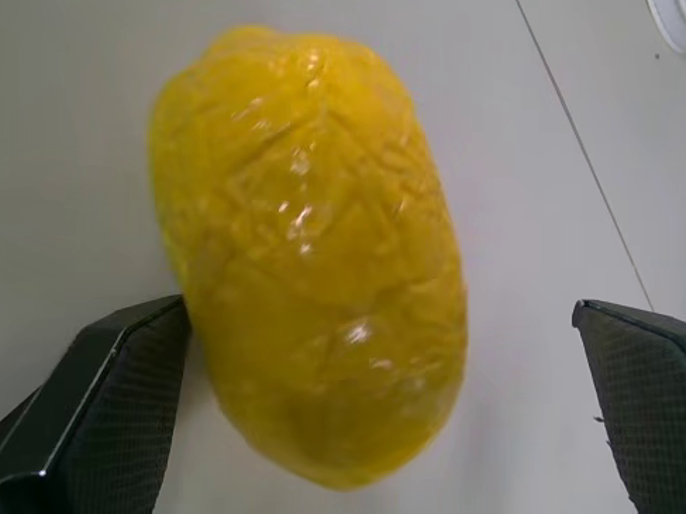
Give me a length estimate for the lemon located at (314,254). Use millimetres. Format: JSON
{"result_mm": 74}
